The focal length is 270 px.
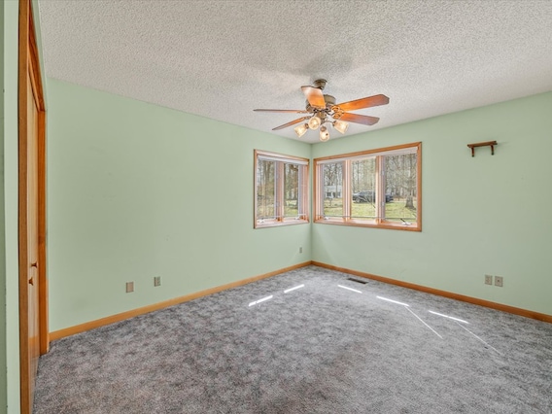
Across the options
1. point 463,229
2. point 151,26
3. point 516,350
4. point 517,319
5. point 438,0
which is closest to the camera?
point 438,0

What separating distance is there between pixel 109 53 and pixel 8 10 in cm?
180

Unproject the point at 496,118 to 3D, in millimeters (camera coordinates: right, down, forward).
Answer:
(2682, -1081, 3162)

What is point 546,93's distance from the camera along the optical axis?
2819 mm

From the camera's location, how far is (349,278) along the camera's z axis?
177 inches

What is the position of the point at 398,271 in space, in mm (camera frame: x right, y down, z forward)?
(1919, 1007, 4113)

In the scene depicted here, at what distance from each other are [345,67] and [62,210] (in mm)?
3005

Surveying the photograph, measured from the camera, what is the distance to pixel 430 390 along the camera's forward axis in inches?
73.2

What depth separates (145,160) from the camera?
3.28 metres

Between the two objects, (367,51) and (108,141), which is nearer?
(367,51)

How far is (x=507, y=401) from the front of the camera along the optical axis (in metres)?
1.73

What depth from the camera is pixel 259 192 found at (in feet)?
15.4

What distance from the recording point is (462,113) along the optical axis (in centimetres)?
343

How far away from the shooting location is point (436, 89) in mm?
2805

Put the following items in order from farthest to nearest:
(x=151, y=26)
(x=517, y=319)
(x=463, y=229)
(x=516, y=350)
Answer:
(x=463, y=229), (x=517, y=319), (x=516, y=350), (x=151, y=26)

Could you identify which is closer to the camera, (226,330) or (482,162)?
(226,330)

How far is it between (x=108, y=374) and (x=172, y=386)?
0.56 metres

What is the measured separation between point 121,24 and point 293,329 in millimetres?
2931

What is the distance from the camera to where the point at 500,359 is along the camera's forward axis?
219 centimetres

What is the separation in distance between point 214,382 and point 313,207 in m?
3.85

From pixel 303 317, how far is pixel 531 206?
2872 millimetres

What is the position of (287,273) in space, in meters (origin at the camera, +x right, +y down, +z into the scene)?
(0.21, 1.20, 4.84)

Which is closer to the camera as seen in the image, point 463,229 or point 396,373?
point 396,373
